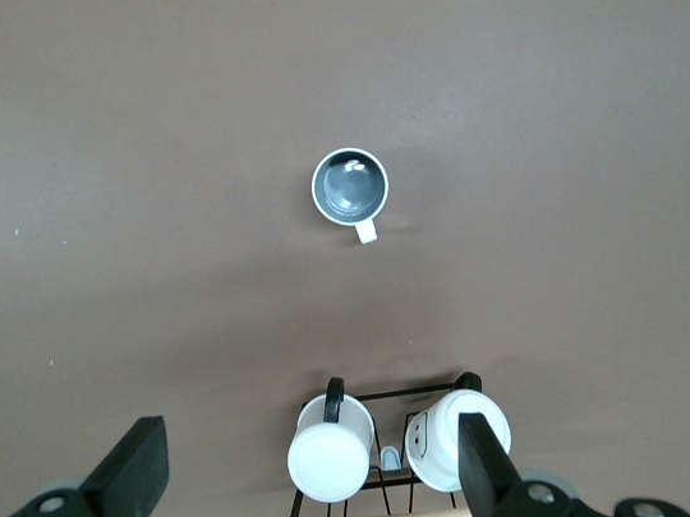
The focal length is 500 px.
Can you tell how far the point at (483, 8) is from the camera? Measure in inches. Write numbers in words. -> Twenty-two inches.
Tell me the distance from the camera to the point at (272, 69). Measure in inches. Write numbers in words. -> Twenty-three inches.
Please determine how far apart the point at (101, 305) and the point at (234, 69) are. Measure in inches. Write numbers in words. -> Fourteen inches.
